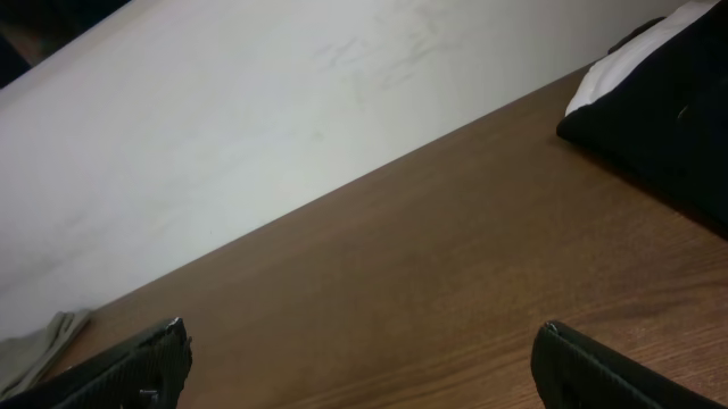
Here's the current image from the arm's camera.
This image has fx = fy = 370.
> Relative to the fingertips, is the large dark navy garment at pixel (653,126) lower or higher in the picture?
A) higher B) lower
A) higher
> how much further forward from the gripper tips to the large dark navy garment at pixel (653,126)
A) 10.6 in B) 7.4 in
A) 10.6 in
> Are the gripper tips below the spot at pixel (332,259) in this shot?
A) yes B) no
A) yes
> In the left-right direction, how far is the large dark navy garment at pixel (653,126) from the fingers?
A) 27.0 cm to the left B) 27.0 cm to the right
B) 27.0 cm to the right
